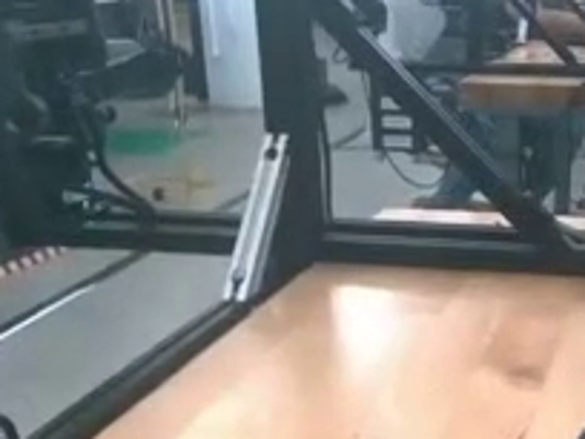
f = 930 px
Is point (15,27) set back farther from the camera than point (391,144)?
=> No
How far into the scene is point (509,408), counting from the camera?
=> The camera is 51.9 centimetres from point (509,408).
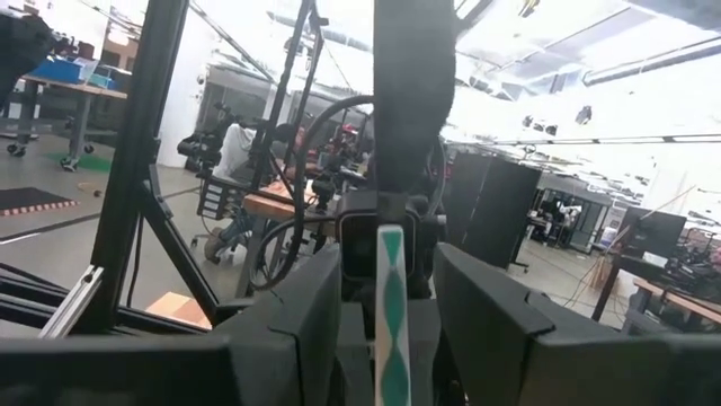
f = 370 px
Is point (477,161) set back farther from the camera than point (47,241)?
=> Yes
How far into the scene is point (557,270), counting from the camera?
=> The camera is 509.2 centimetres from point (557,270).
